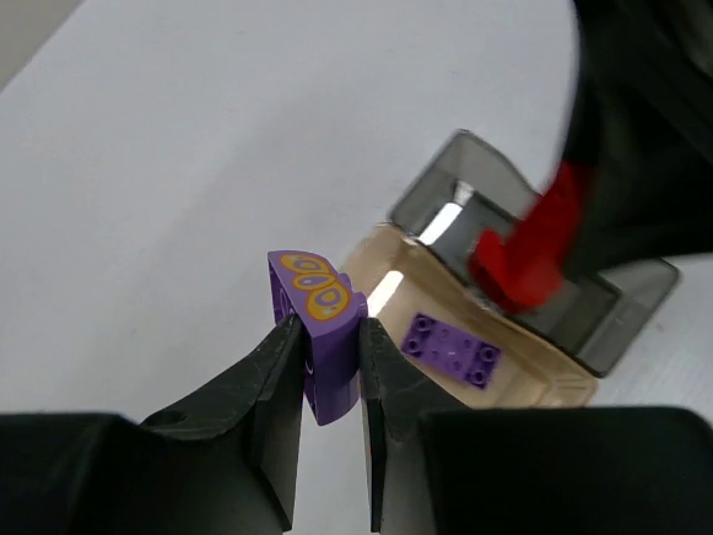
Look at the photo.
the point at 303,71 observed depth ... 0.413 m.
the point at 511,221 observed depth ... 0.360 m.
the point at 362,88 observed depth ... 0.402 m.
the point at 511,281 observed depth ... 0.312 m.
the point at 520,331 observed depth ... 0.290 m.
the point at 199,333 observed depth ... 0.370 m.
